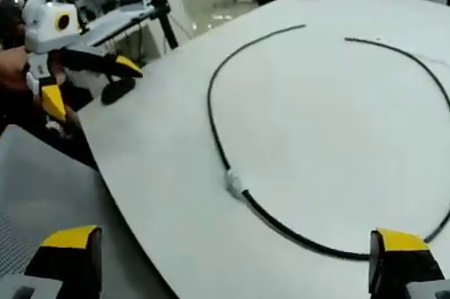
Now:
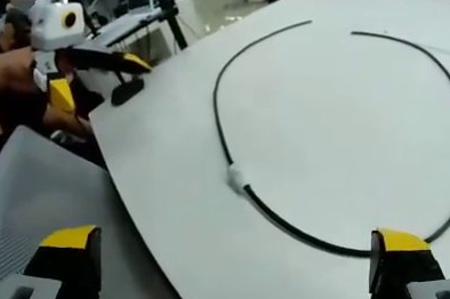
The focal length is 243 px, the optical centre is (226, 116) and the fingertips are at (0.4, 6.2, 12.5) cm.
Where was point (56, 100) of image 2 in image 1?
[48, 108]
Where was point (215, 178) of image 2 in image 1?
[211, 182]
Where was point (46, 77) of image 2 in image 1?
[38, 81]
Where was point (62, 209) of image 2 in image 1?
[54, 210]
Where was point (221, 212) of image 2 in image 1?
[217, 215]
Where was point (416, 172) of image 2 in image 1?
[408, 178]
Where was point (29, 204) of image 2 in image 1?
[21, 205]
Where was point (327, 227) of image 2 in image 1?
[322, 231]
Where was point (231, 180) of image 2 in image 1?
[229, 186]
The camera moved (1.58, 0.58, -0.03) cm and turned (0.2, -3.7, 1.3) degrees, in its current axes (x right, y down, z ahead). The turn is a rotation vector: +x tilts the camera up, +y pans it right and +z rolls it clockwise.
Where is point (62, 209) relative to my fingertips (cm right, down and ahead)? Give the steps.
In image 1: (54, 210)
Lens distortion: too large to triangulate
Depth ≈ 24.4 cm
Right of the camera ≈ -21.3 cm
Down from the camera ≈ 12.0 cm
Offset = (right, down, depth) − fingertips = (-21.3, 12.0, 24.4) − (0.4, 6.2, 12.5) = (-21.7, 5.8, 11.9) cm
Would closing now pinch that exact spot? no
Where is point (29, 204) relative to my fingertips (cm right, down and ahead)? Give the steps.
In image 1: (21, 205)
Lens distortion: noticeable, but triangulation still works here
Without the rotation = (21, 205) rotated by (-0.2, 3.7, -1.3) degrees = (48, 206)
Shift in x = 48 − 29 = 19 px
Pixels from centre = 48 − 226 = -178 px
Depth = (focal length × move right − pixels from centre × move ahead) ÷ shift = (243 × 1.58 − (-178) × (-0.03)) ÷ 19 = (383.94 − 5.34) ÷ 19 = 378.6 ÷ 19 = 19.9 cm
Right of the camera ≈ -23.2 cm
Down from the camera ≈ 10.3 cm
Offset = (right, down, depth) − fingertips = (-23.2, 10.3, 19.9) − (0.4, 6.2, 12.5) = (-23.6, 4.1, 7.4) cm
Would closing now pinch that exact spot? no
